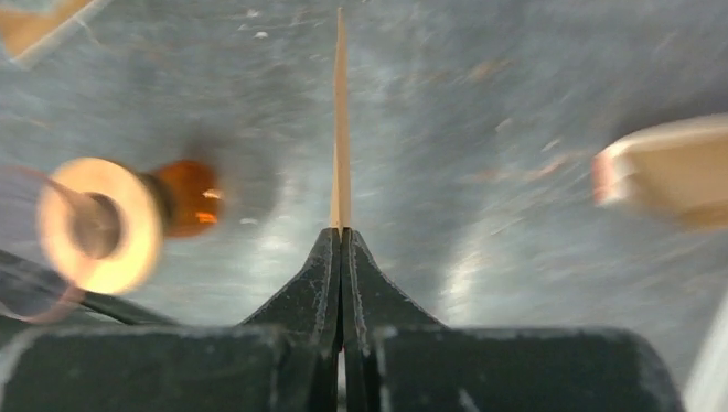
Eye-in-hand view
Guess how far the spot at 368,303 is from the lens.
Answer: 9.0 centimetres
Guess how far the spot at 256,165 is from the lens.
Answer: 52.0 centimetres
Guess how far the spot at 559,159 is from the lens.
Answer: 45.3 centimetres
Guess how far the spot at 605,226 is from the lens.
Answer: 45.3 centimetres
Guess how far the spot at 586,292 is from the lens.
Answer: 46.5 centimetres
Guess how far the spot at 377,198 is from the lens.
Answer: 49.6 centimetres
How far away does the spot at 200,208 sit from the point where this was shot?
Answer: 50.7 centimetres
